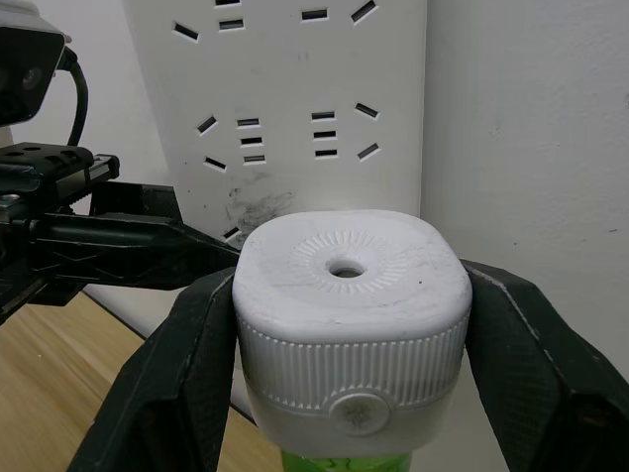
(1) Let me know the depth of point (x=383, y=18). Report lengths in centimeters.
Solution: The camera is 9.8 cm from point (x=383, y=18).
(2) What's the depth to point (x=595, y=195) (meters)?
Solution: 0.112 m from the camera.
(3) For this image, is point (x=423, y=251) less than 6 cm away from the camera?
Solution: No
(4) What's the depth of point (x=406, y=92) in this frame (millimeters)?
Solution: Approximately 107 mm.
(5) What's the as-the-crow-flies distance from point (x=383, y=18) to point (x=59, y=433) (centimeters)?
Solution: Looks like 41.6 cm.
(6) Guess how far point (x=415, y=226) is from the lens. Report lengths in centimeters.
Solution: It's roughly 10.9 cm from the lens.
